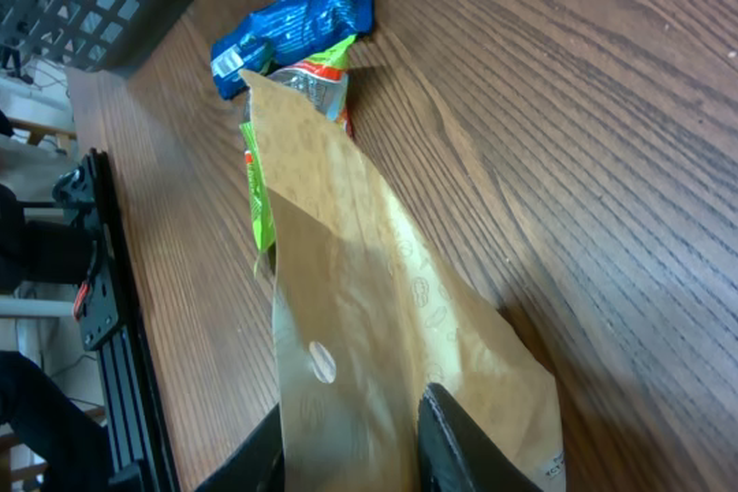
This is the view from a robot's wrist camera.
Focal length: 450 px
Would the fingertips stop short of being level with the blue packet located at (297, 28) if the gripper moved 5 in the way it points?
Yes

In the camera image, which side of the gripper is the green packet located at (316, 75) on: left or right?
left

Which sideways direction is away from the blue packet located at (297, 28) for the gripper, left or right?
right

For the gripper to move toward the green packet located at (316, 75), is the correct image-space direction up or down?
up

